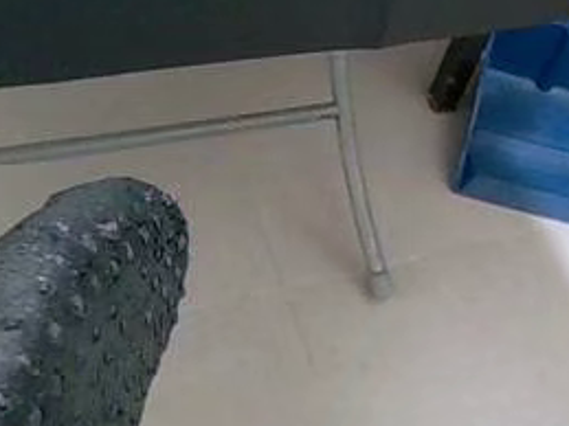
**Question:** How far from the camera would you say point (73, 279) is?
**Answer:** 78 millimetres

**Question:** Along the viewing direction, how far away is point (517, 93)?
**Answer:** 1042 millimetres

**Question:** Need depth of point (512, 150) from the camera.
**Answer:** 999 millimetres

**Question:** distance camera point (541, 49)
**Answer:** 1007 millimetres

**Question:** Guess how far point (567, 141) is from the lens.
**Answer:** 1019 millimetres

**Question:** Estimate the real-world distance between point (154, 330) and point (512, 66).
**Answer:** 998 millimetres

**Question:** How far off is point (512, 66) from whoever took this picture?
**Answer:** 1035 millimetres

